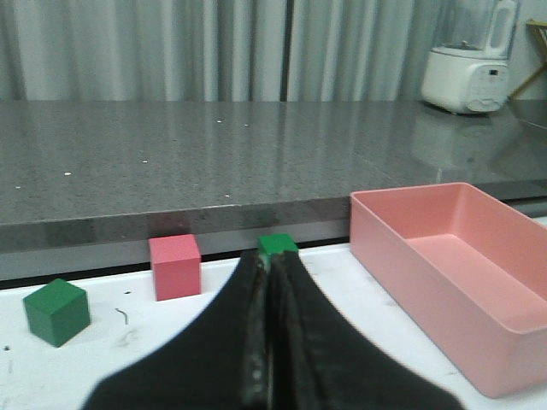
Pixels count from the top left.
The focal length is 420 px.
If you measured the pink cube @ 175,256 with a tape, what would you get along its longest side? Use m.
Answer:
0.084 m
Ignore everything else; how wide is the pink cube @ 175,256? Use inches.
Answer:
2.3 in
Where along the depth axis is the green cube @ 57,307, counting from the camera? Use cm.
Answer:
46.3 cm
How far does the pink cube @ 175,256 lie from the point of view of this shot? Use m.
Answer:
0.549 m
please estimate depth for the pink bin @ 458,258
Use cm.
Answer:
69.8 cm
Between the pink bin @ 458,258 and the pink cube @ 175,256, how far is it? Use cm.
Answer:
45.9 cm
